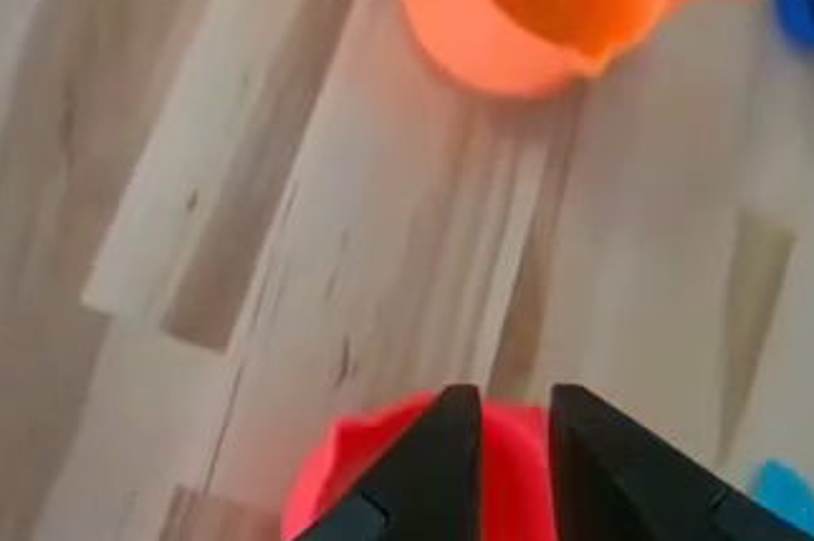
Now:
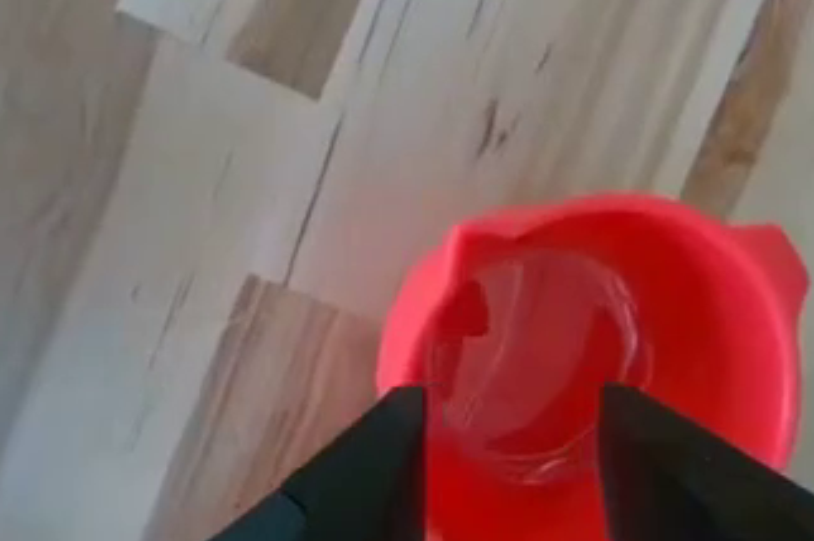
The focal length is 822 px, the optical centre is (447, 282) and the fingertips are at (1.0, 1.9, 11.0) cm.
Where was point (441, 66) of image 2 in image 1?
[308, 324]
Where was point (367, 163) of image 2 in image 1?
[262, 395]
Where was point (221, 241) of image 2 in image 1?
[158, 462]
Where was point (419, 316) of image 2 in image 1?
[310, 499]
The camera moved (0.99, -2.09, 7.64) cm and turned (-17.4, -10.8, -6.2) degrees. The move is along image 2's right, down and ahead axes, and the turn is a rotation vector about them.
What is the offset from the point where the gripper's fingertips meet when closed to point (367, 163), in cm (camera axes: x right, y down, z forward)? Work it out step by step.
Match in image 1: (262, 395)
Lens distortion: small
With the camera's turn undone = (262, 395) rotated by (17.4, 10.8, 6.2) degrees = (423, 131)
Parallax in x = 423 - 367 = 56 px
Pixels from centre = 423 - 447 = -24 px
Depth = (focal length × move right - pixels from centre × move ahead) / parallax = (822 × 0.99 - (-24) × 7.64) / 56 = (813.78 - (-183.36)) / 56 = 997.14 / 56 = 17.8 cm
Right of the camera = (x - centre x) × depth / focal length = (367 - 447) × 17.8 / 822 = -1.7 cm
Down from the camera = (y - centre y) × depth / focal length = (163 - 282) × 17.8 / 822 = -2.6 cm
From the fingertips = (right, down, depth) - fingertips = (-1.7, -2.6, 17.8) - (1.0, 1.9, 11.0) = (-2.7, -4.5, 6.8) cm
If I closed now, would that point be between the fingertips? no
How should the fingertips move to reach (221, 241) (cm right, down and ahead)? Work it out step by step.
Match in image 1: (158, 462)
Lens distortion: small
With the camera's turn undone = (158, 462) rotated by (17.4, 10.8, 6.2) degrees = (323, 185)
Parallax in x = 323 - 221 = 102 px
Pixels from centre = 323 - 447 = -124 px
Depth = (focal length × move right - pixels from centre × move ahead) / parallax = (822 × 0.99 - (-124) × 7.64) / 102 = (813.78 - (-947.36)) / 102 = 1761.14 / 102 = 17.3 cm
Right of the camera = (x - centre x) × depth / focal length = (221 - 447) × 17.3 / 822 = -4.8 cm
Down from the camera = (y - centre y) × depth / focal length = (241 - 282) × 17.3 / 822 = -0.9 cm
From the fingertips = (right, down, depth) - fingertips = (-4.8, -0.9, 17.3) - (1.0, 1.9, 11.0) = (-5.8, -2.8, 6.3) cm
If I closed now, would that point be between the fingertips? no
